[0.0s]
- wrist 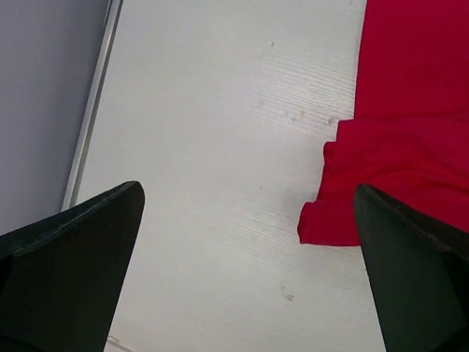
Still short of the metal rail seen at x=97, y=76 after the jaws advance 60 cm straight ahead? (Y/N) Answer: N
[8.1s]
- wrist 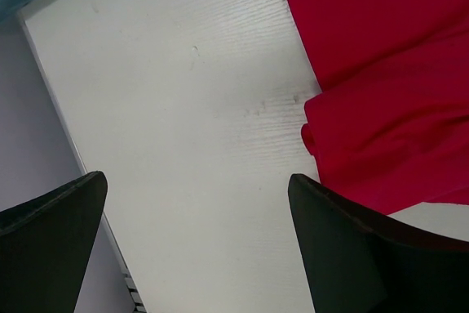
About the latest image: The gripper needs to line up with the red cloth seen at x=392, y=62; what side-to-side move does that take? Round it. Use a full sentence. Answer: For the fingers to line up with the red cloth seen at x=392, y=62, the hand should shift 14 cm to the right.
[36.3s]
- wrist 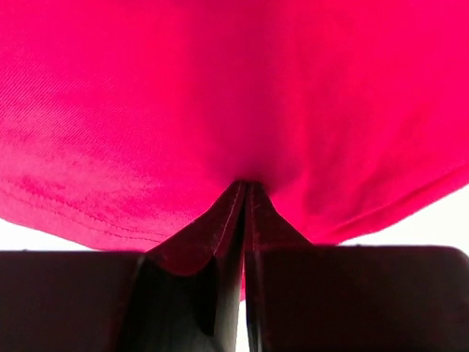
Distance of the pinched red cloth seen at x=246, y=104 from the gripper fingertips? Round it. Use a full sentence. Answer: The distance separating the pinched red cloth seen at x=246, y=104 from the fingertips is 4 cm.
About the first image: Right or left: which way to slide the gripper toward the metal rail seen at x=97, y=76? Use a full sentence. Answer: Compared with the jaws, the metal rail seen at x=97, y=76 is off to the left.
